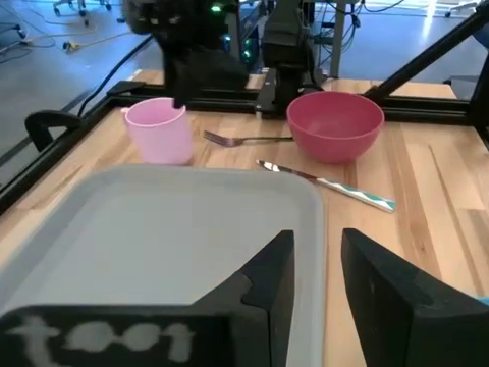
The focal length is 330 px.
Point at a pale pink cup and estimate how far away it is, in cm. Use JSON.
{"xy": [168, 152], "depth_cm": 51.2}
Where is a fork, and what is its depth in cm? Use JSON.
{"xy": [226, 142], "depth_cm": 58.8}
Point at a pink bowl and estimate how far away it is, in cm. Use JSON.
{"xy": [335, 118], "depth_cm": 59.4}
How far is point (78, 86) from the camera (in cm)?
274.4
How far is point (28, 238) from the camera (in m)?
0.395
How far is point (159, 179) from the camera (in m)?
0.502
